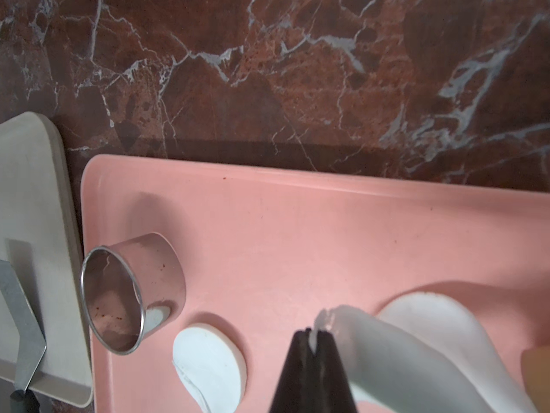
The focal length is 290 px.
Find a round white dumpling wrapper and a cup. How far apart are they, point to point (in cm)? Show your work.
Round white dumpling wrapper: at (209, 362), depth ≈ 20.5 cm
Cup: at (126, 263), depth ≈ 18.8 cm
Difference in the image plane ≈ 8.4 cm
Depth difference = 20.5 - 18.8 = 1.7 cm
Total distance = √(difference in the image plane² + depth difference²) = √(8.4² + 1.7²) = 8.6 cm
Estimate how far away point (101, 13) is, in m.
0.23
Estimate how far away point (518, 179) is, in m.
0.12
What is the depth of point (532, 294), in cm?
12.4
